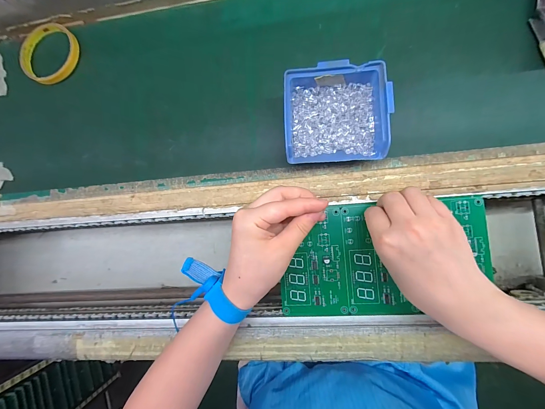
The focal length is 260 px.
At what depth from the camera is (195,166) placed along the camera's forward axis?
32.3 cm

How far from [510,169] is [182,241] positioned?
1.505 feet

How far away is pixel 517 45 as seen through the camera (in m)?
0.278

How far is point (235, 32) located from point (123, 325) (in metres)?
0.403

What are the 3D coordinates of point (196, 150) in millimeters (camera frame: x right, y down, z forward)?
(-96, -68, 325)

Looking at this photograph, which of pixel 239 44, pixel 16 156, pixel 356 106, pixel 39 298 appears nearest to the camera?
pixel 356 106

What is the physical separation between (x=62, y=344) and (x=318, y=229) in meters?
0.358

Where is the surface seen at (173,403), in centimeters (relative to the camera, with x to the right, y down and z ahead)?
(-9.9, 19.8, 25.4)

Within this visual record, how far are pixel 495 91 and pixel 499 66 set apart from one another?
0.027 metres

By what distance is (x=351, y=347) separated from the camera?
282 millimetres

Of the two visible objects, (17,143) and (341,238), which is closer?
(341,238)

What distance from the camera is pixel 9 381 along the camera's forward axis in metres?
0.600

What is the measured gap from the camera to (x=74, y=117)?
0.358 meters

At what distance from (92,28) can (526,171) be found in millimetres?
567

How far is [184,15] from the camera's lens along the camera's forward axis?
0.342m

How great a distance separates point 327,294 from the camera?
29.9cm

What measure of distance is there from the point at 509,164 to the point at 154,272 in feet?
1.689

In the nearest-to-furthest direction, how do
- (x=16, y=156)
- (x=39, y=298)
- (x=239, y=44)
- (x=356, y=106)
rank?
(x=356, y=106), (x=239, y=44), (x=16, y=156), (x=39, y=298)

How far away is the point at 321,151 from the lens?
0.285 m

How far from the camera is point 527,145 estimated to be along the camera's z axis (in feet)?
0.883

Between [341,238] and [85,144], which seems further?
[85,144]

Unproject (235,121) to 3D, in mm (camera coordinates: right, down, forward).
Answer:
(-46, -104, 320)

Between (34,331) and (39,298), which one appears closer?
(34,331)
